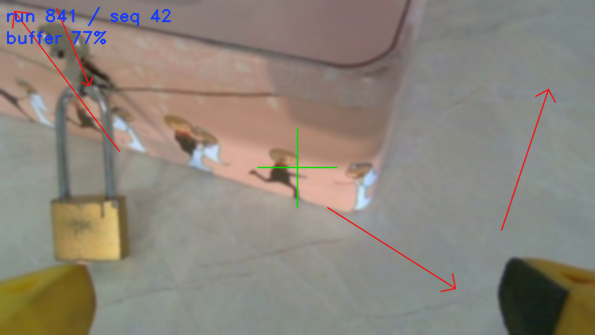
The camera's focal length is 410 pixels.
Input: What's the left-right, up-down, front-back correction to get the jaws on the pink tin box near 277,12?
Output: 7 mm to the left, 46 mm up, 78 mm forward
